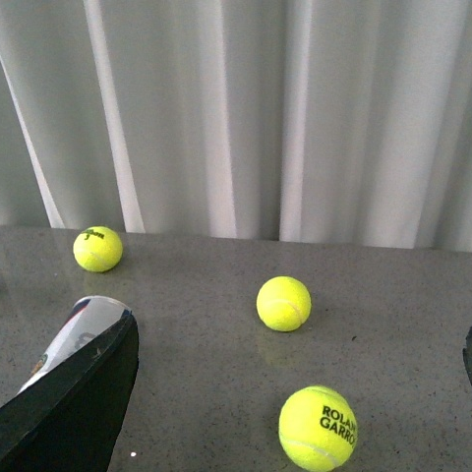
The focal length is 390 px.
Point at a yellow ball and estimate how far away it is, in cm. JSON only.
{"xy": [318, 430], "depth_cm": 30.3}
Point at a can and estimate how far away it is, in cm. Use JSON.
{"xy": [95, 314], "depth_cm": 40.3}
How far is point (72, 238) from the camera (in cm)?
68.8
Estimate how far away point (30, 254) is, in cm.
64.2
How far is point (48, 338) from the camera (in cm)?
47.4
